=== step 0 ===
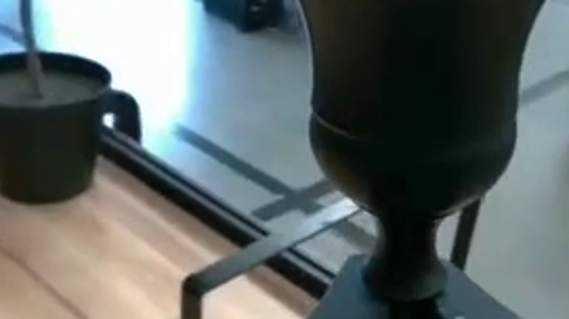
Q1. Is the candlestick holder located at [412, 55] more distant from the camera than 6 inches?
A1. No.

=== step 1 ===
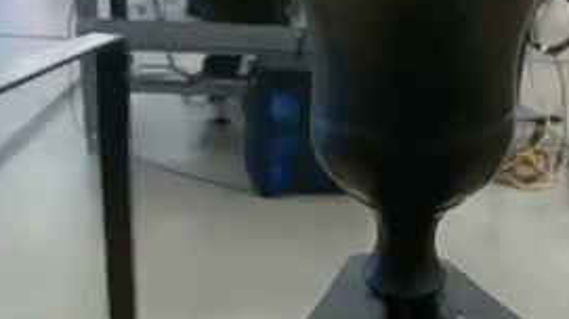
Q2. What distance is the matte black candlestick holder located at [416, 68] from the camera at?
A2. 3.1 inches.

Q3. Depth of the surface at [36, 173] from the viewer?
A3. 105.5 inches.

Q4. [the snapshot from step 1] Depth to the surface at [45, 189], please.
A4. 100.2 inches.

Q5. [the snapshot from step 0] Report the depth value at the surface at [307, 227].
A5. 10.8 inches.

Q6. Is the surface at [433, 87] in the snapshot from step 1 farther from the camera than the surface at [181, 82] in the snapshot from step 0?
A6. No.

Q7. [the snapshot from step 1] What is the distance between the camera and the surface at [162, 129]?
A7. 125.8 inches.

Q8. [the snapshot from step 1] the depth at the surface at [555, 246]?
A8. 88.8 inches.

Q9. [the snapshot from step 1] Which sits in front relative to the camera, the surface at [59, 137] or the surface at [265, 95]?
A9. The surface at [265, 95].

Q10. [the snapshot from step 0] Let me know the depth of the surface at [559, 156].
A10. 104.2 inches.

